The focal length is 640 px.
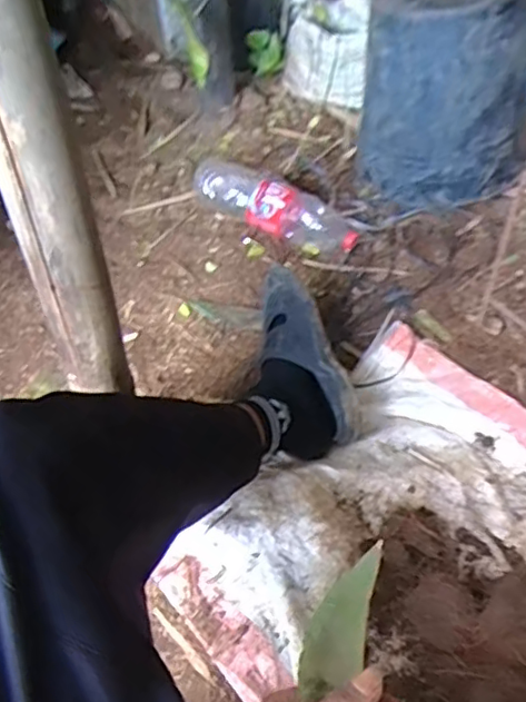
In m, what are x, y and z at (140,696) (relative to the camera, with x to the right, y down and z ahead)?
(-0.079, 0.222, 0.395)

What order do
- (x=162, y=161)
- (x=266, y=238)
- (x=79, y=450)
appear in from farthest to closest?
(x=162, y=161) > (x=266, y=238) > (x=79, y=450)

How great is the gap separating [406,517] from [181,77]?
1.25m

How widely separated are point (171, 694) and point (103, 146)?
1.27m

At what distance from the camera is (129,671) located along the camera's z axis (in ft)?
1.32

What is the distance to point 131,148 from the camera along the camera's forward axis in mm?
1431

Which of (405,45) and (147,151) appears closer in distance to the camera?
(405,45)

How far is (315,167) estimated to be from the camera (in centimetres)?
134.1

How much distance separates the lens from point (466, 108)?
109.3 cm

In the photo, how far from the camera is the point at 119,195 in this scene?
1.32 meters

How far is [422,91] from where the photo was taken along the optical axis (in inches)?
42.84

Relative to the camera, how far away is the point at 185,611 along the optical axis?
724 mm

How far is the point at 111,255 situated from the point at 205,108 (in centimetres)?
45.0

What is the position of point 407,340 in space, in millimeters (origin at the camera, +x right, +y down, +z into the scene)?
(216, -14, 980)

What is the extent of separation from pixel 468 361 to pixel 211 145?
774 millimetres

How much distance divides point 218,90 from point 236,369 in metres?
0.73

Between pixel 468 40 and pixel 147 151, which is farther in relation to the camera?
pixel 147 151

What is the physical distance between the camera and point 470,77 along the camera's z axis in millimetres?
1057

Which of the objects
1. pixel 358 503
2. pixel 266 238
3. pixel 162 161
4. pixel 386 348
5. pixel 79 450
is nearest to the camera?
pixel 79 450

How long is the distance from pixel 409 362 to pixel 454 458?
0.17m

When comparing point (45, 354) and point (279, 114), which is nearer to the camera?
point (45, 354)

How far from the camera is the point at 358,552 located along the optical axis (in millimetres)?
763

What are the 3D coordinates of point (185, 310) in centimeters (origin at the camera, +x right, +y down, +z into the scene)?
(-13.2, -6.7, 108.3)
